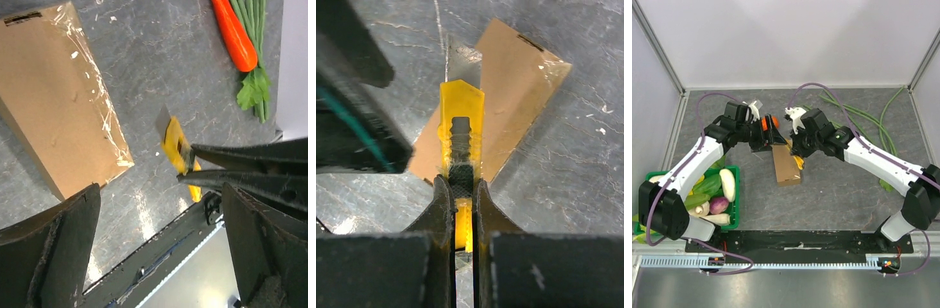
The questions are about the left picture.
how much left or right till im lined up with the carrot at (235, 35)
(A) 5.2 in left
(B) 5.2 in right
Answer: B
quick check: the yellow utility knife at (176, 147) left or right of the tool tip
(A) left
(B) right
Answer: B
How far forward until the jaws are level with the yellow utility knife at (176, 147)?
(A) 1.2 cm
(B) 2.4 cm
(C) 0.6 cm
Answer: B
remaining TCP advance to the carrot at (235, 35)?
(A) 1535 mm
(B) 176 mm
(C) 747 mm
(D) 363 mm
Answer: D
